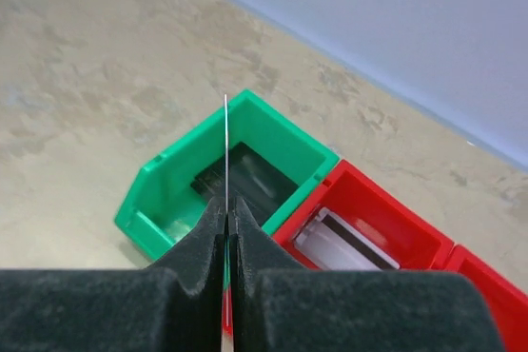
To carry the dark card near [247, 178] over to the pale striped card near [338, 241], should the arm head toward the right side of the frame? Yes
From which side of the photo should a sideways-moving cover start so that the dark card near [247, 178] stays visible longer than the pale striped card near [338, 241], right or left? Right
